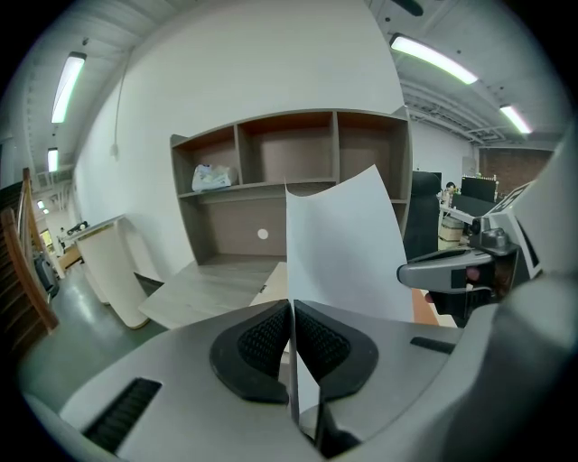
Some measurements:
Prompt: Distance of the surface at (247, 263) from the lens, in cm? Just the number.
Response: 59.6

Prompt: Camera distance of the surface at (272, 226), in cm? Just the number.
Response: 60.8

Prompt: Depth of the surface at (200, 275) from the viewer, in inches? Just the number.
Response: 20.2

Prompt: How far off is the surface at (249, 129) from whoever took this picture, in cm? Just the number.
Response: 41.5

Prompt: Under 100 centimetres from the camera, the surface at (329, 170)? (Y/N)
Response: Y

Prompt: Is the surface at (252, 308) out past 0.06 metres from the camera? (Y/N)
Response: Y

